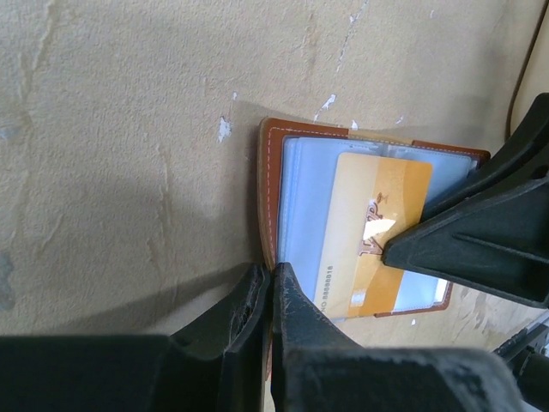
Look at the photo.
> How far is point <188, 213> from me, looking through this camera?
Approx. 13.4 centimetres
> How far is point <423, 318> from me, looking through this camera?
Approx. 27.5 centimetres
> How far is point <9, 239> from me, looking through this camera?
Approx. 10.4 centimetres
